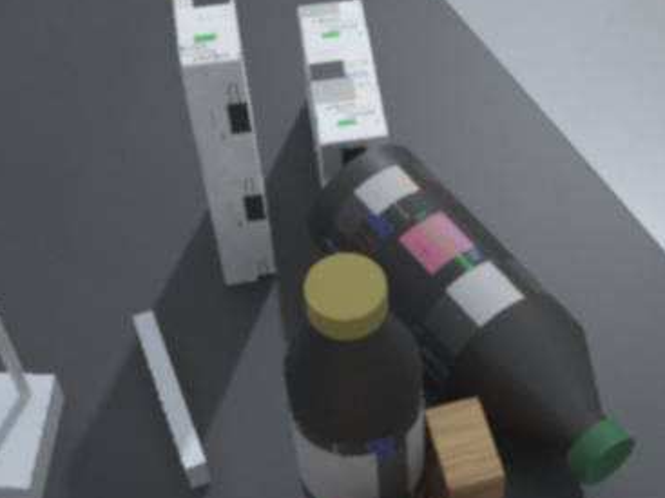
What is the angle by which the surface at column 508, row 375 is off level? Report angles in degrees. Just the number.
45
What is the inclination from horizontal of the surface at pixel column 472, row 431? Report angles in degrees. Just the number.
0
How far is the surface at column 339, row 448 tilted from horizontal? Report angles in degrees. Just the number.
90
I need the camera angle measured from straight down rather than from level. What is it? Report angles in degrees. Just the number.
37
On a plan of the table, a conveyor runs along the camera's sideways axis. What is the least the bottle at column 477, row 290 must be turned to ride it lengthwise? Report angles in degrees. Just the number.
55
